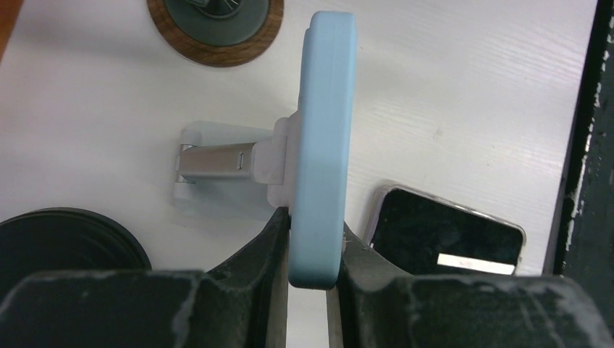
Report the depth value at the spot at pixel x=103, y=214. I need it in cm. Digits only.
21.0
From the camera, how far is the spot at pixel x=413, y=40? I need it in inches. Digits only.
10.2
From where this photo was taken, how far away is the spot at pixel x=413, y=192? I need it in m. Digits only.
0.253
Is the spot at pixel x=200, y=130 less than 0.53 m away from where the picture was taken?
Yes
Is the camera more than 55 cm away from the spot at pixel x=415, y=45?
No
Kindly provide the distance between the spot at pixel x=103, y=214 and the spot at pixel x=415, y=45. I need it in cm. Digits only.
26.9
